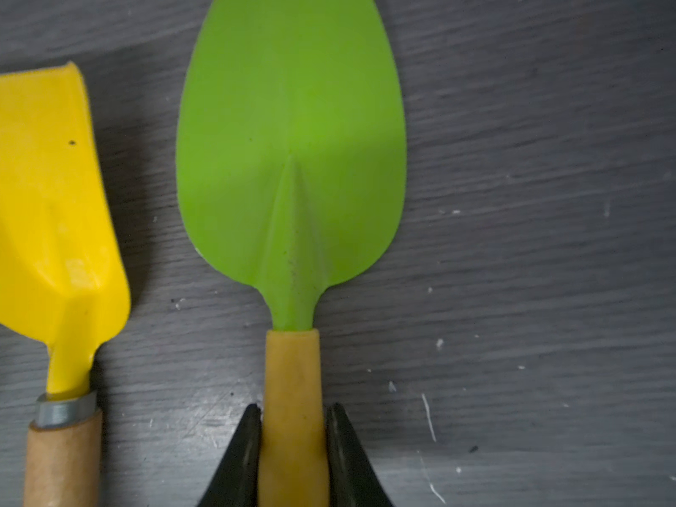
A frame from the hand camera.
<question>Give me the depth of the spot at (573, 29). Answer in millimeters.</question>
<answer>94</answer>
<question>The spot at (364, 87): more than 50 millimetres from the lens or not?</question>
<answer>yes</answer>
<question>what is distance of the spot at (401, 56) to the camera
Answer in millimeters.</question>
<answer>94</answer>
